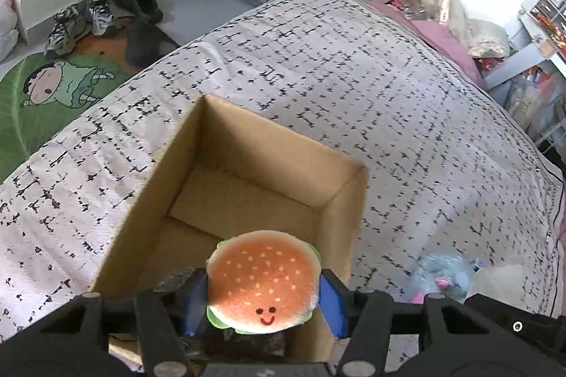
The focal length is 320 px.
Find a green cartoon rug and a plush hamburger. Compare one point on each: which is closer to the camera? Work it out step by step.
Green cartoon rug: at (46, 101), depth: about 80.1 cm
Plush hamburger: at (264, 282), depth: about 13.1 cm
Compare the depths: 13.1 < 80.1
Closer to the camera: plush hamburger
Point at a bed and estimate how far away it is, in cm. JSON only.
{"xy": [355, 62], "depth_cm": 48.9}
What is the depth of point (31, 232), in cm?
23.9
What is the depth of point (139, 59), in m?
0.95
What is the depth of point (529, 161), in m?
0.54
